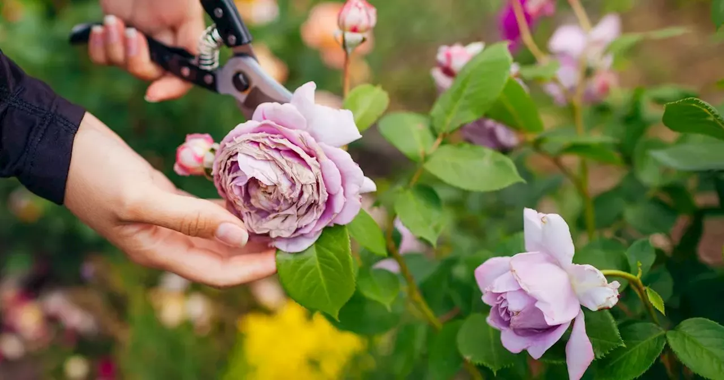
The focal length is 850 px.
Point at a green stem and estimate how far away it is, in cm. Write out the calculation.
Position in the image: (419, 298)
Edges: (390, 216), (473, 379)
Apparent span = √((473 − 390)² + (379 − 216)²) = 183 px
Physical span ≈ 10.9 cm
Distance = focal length × physical span / apparent span = 850 × 10.9 / 183 = 50.6 cm
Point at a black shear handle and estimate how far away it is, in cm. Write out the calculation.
Position in the image: (162, 58)
Edges: (73, 27), (215, 77)
Apparent span = √((215 − 73)² + (77 − 27)²) = 151 px
Physical span ≈ 9.9 cm
Distance = focal length × physical span / apparent span = 850 × 9.9 / 151 = 55.7 cm
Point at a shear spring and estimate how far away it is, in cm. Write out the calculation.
Position in the image: (209, 48)
Edges: (206, 69), (212, 24)
Apparent span = √((212 − 206)² + (69 − 24)²) = 45 px
Physical span ≈ 2.8 cm
Distance = focal length × physical span / apparent span = 850 × 2.8 / 45 = 52.9 cm
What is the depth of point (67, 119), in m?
0.49
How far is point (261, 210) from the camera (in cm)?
45.8
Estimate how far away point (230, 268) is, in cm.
48.3
